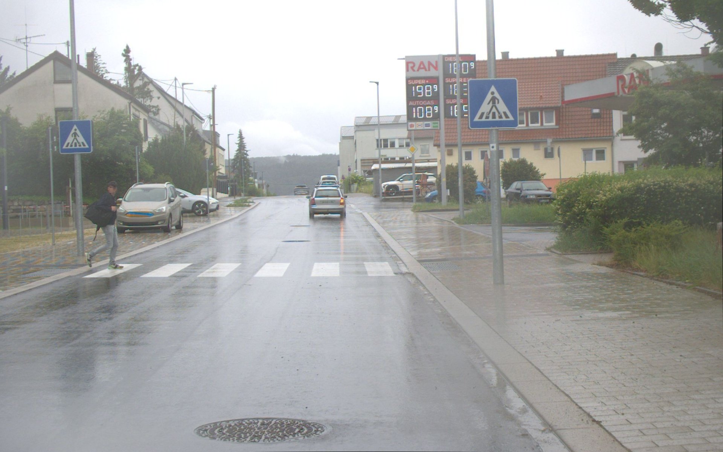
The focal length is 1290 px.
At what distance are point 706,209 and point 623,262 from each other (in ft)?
15.9

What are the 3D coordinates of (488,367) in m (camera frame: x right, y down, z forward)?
(1.14, 1.27, 11.31)

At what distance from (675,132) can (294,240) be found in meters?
29.7

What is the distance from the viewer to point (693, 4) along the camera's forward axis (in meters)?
22.3

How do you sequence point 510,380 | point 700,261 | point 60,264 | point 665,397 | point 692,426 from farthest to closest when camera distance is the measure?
point 60,264 → point 700,261 → point 510,380 → point 665,397 → point 692,426

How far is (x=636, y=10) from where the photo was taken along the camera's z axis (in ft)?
61.9

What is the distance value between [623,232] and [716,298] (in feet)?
18.5

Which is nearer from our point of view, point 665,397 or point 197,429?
point 197,429

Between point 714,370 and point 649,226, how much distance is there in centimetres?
1651

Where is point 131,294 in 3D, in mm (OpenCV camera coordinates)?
(-5211, 1656, 29485)

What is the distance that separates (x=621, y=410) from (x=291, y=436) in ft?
7.58

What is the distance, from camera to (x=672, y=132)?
44.8 m

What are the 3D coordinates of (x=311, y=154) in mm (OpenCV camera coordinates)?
(-726, -1002, 19526)

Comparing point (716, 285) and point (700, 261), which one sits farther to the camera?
point (700, 261)

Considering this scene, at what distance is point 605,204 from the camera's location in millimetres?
26906

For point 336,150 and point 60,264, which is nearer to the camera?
point 336,150

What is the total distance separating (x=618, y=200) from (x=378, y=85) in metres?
8.56

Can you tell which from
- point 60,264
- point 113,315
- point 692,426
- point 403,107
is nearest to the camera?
point 692,426

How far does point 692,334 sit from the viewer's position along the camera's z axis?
12.3 meters

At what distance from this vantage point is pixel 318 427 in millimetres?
8312

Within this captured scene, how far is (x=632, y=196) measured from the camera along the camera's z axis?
1026 inches

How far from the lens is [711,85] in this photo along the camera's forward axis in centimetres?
4556

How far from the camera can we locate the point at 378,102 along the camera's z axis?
19481 millimetres
